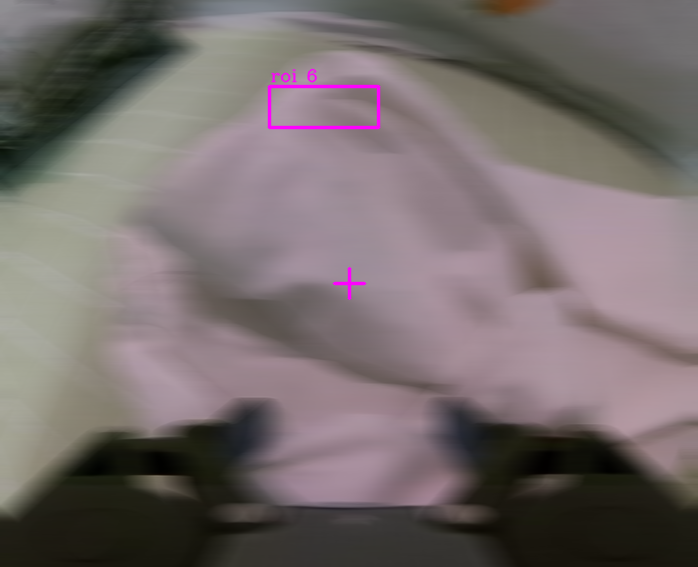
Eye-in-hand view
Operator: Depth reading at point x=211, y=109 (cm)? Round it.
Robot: ~30 centimetres
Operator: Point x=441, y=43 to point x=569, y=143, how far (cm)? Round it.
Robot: ~18 centimetres
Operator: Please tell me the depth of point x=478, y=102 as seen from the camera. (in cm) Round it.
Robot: ~33 centimetres
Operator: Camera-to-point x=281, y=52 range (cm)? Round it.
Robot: ~36 centimetres
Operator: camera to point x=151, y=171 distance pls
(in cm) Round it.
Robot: ~25 centimetres
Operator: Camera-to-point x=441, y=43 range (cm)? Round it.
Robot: ~36 centimetres
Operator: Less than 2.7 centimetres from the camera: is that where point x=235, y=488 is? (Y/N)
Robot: N
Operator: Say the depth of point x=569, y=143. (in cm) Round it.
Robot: ~32 centimetres
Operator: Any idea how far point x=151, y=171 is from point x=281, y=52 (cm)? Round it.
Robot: ~22 centimetres
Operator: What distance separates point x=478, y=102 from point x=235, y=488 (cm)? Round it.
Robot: ~38 centimetres
